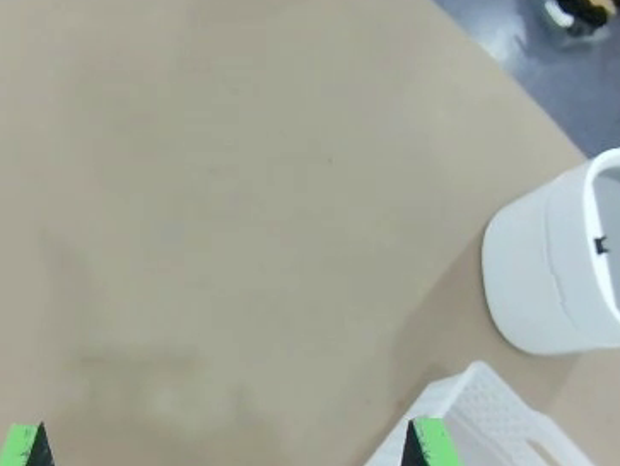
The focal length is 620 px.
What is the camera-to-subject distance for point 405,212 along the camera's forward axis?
49.2 cm

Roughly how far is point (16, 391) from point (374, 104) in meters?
0.356

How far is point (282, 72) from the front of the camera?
494 millimetres

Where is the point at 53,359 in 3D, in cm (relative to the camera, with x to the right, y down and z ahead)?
(-17.4, 8.6, 39.3)

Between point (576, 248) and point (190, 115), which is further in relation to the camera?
point (190, 115)

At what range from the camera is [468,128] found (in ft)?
1.742

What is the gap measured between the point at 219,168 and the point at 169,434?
197 millimetres

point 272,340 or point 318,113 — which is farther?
point 318,113

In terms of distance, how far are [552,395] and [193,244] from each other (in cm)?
32.1

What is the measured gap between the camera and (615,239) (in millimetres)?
479

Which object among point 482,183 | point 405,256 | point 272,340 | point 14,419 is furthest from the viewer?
point 482,183

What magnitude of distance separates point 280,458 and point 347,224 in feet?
0.593

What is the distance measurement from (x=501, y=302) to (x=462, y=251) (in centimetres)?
5.4

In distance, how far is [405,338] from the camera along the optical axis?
465 millimetres

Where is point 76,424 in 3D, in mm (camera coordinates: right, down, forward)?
(-157, 130, 386)

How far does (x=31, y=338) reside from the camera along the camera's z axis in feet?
1.285

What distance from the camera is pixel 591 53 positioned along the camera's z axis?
183.1cm

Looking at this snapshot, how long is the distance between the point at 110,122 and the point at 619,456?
1.711 feet

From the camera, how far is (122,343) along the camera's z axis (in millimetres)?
409

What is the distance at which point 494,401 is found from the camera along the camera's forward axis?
41.6cm

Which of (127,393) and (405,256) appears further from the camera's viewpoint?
(405,256)

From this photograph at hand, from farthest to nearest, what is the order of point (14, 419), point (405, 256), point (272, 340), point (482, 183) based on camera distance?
point (482, 183) > point (405, 256) > point (272, 340) > point (14, 419)

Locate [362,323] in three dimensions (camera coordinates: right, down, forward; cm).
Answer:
(4.0, 6.7, 45.9)
